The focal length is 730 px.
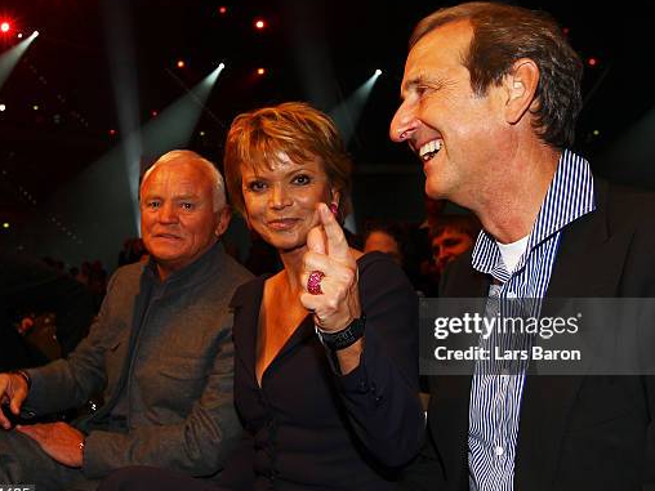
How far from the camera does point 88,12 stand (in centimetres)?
1073

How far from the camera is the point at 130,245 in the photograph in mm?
7934

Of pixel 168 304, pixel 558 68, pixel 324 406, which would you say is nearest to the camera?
pixel 558 68

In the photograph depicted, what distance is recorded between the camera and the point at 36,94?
1216 cm

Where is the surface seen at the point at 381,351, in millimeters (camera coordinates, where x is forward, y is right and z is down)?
(1464, 107, 212)

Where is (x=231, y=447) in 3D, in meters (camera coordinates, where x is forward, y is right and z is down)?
(2.12, -0.28, 0.58)

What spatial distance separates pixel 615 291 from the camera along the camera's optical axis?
125 centimetres

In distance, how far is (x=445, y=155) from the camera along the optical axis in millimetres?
1511

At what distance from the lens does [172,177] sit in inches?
103

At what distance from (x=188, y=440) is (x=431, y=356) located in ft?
2.67

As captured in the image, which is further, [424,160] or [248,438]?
[248,438]

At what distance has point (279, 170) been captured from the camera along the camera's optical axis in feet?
6.84

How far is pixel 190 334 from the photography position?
232 centimetres

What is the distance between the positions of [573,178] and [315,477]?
93 centimetres

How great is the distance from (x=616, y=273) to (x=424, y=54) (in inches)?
24.8

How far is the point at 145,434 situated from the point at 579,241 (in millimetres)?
1412

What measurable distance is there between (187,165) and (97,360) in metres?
0.77

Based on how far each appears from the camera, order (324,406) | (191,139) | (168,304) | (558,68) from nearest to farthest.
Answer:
(558,68), (324,406), (168,304), (191,139)

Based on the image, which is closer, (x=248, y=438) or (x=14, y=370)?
(x=248, y=438)

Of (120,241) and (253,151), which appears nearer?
(253,151)

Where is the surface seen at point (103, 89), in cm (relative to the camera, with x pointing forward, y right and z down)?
(1281, -387, -270)

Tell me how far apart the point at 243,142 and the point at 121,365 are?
34.3 inches

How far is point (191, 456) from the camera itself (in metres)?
2.08
